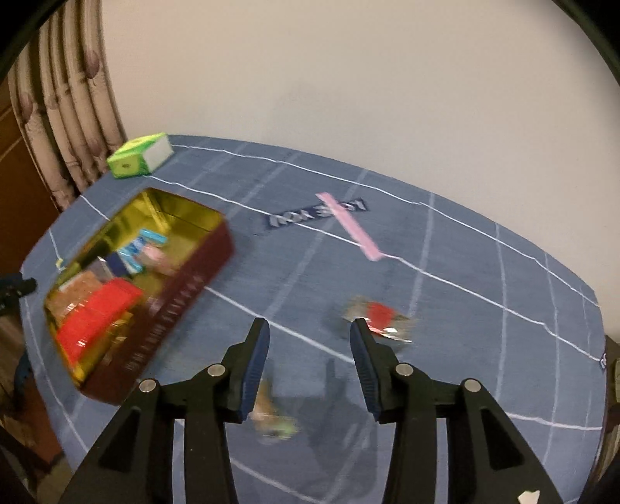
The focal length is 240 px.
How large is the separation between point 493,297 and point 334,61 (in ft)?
1.29

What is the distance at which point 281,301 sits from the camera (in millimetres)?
229

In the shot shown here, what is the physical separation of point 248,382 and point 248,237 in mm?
224

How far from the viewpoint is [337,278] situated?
0.24 m

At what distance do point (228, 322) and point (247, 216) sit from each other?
148 mm

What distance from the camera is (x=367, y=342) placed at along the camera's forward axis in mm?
93

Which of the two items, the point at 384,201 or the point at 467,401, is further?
the point at 384,201

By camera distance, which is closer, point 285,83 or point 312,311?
point 312,311

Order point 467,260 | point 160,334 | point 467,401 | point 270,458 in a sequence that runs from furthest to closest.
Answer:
point 467,260 → point 160,334 → point 270,458 → point 467,401

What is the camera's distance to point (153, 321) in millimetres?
176

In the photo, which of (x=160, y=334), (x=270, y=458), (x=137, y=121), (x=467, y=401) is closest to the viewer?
(x=467, y=401)

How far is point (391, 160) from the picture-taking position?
1.124ft

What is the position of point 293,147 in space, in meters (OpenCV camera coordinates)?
(-0.029, -0.218, 0.412)

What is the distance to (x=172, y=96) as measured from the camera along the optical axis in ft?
1.42

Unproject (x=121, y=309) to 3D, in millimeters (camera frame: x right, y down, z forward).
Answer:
(-174, 42, 170)

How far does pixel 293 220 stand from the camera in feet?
0.97

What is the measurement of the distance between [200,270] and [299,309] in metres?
0.10

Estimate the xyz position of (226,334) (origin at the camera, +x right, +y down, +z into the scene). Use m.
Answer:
(-0.077, 0.066, 0.207)

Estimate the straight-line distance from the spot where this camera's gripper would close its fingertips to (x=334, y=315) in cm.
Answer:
9.4

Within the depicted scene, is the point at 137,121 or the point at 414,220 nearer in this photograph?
the point at 414,220

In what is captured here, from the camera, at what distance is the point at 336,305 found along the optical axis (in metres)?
0.23

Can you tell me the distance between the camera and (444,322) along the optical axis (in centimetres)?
21.1

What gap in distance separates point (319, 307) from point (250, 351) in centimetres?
14.2

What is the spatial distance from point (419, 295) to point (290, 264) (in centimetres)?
14.3

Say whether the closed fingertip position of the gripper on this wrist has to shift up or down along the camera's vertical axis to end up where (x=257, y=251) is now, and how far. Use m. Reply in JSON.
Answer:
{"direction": "up", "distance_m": 0.050}

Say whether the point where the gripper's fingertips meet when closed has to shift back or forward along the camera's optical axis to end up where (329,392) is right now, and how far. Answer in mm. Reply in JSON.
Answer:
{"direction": "forward", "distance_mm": 47}

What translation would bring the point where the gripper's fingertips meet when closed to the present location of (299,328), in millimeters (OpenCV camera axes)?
(-10, 22, 83)
